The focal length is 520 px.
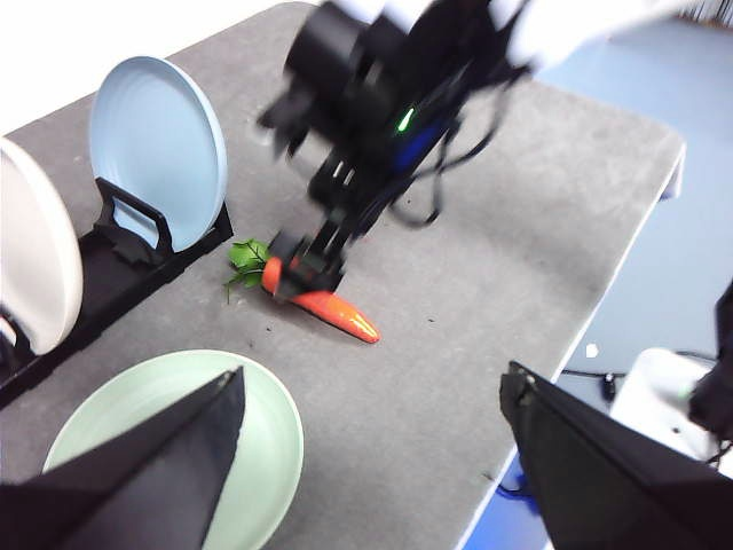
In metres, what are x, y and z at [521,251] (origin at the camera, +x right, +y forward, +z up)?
(0.171, 0.609, 0.028)

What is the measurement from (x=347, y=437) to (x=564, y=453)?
0.377m

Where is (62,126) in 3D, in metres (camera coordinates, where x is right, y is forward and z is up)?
(-0.440, 0.736, 0.210)

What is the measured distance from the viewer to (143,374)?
47.0cm

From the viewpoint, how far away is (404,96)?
1.126 ft

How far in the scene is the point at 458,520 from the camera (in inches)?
16.24

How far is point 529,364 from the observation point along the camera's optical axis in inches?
20.02

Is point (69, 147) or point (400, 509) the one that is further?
point (69, 147)

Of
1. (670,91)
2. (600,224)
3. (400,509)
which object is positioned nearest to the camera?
(400,509)

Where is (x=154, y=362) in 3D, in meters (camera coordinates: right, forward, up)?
(-0.201, 0.475, -0.079)

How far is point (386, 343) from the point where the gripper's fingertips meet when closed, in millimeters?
390

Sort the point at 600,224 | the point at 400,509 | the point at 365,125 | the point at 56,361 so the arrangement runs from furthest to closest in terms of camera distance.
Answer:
the point at 600,224 > the point at 56,361 > the point at 400,509 > the point at 365,125

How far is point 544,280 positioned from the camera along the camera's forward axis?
1.903 ft

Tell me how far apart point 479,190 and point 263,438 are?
410 millimetres

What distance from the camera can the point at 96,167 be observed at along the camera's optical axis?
0.564 metres

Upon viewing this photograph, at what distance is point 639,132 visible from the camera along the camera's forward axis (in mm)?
775

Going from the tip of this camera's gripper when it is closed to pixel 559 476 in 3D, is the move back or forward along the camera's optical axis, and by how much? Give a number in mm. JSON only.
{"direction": "back", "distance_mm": 31}

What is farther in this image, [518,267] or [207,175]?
[518,267]

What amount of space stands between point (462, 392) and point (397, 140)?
246 millimetres

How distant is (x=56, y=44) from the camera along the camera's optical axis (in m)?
0.739

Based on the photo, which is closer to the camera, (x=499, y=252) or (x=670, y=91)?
(x=499, y=252)

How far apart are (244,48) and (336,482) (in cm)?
76.5

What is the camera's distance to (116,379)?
1.516 ft

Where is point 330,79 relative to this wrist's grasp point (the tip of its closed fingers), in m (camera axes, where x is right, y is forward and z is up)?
(-0.029, 0.206, 0.154)

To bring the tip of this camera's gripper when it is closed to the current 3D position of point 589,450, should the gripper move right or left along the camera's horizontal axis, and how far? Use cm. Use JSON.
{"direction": "right", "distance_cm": 3.7}

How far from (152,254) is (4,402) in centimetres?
18.8

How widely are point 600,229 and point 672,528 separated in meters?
0.619
